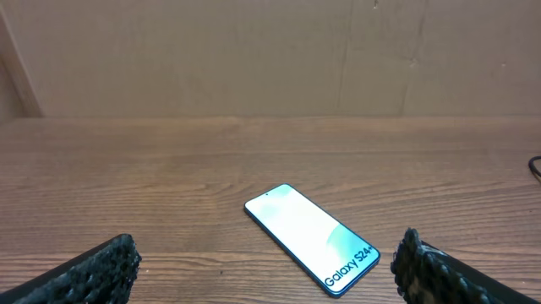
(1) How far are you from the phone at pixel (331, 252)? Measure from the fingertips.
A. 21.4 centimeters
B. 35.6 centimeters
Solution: A.
